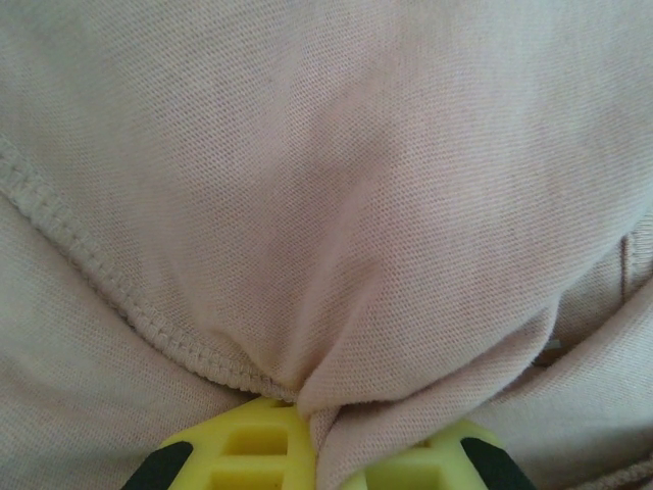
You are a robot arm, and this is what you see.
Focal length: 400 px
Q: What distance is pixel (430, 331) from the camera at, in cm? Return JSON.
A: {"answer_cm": 6.6}
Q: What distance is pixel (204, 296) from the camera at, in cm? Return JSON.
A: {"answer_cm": 8.7}
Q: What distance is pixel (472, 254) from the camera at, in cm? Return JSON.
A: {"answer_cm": 6.4}
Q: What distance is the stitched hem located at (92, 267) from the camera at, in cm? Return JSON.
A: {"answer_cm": 9.1}
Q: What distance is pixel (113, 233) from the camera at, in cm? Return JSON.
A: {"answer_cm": 9.1}
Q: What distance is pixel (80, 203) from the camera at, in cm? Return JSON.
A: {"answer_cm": 9.1}
